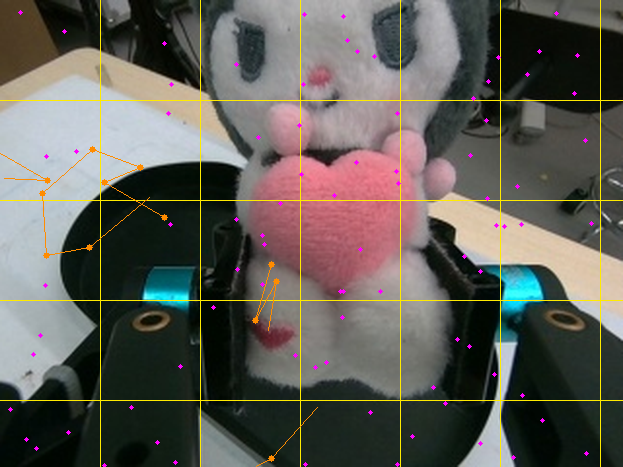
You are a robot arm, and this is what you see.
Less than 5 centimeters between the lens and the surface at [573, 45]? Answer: No
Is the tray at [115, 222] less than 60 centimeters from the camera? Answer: Yes
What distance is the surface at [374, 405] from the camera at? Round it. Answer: 24 centimeters, roughly.
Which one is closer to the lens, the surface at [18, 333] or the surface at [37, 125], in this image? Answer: The surface at [18, 333], it seems.
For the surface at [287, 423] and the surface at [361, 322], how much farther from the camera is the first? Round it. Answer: The surface at [287, 423] is farther by 16 centimeters.
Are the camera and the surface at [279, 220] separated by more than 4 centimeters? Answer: Yes
